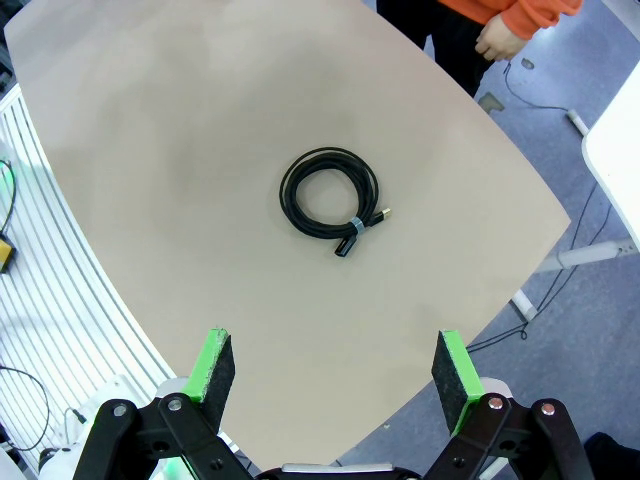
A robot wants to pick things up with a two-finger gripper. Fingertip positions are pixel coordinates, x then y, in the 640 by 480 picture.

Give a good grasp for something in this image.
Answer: [[311, 202], [321, 257]]

